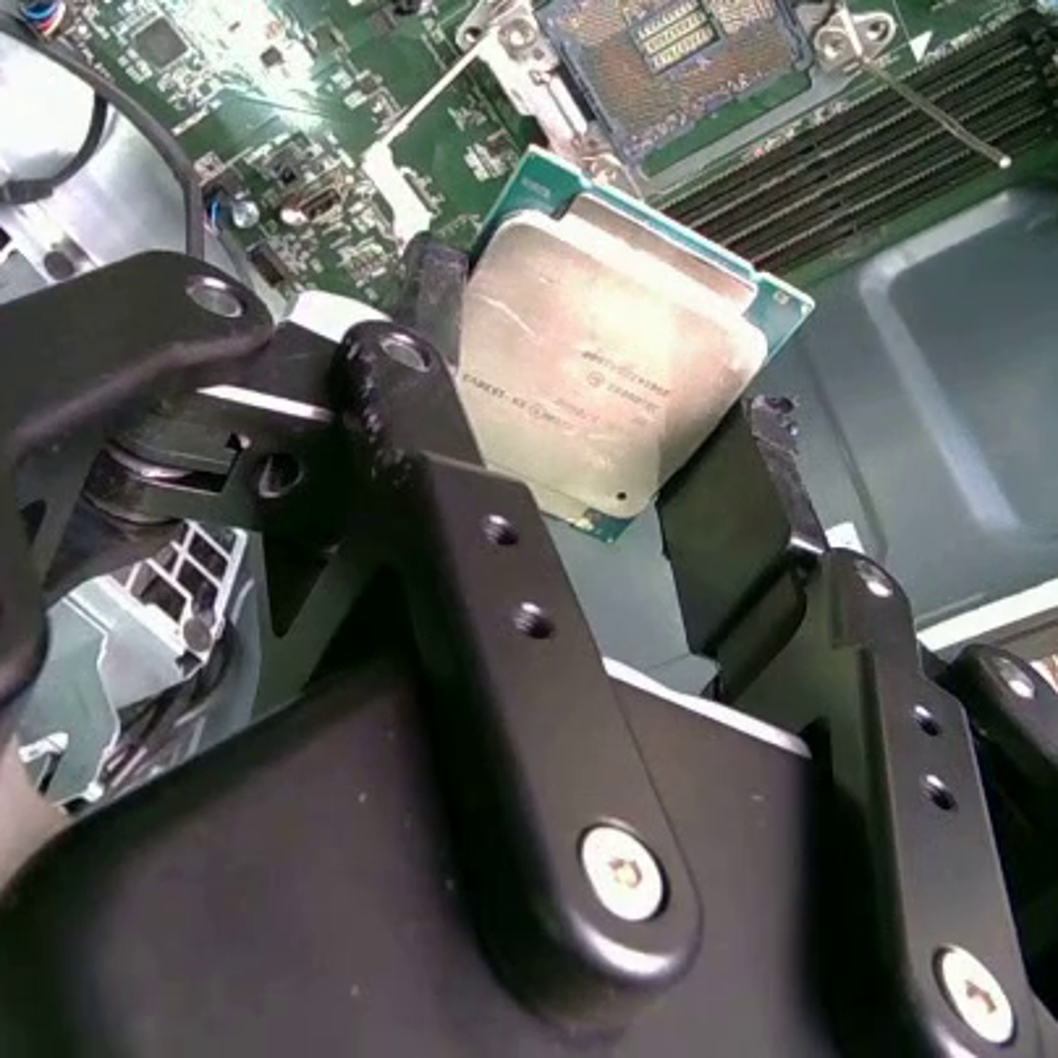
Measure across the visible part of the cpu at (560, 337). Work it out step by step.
Real size ≈ 4.2 cm
Opposite edges: (464, 284), (716, 424)
Size in the image = sqrt((716 - 464)^2 + (424 - 284)^2) = 288 px
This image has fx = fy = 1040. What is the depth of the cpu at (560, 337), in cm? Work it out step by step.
Depth = focal length * real size / size in the image = 1040 * 4.2 / 288 = 15.2 cm
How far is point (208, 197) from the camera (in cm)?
30.9
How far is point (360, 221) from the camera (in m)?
0.315
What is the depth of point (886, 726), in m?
0.091
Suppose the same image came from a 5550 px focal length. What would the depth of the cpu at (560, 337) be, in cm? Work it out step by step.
Depth = focal length * real size / size in the image = 5550 * 4.2 / 288 = 80.9 cm
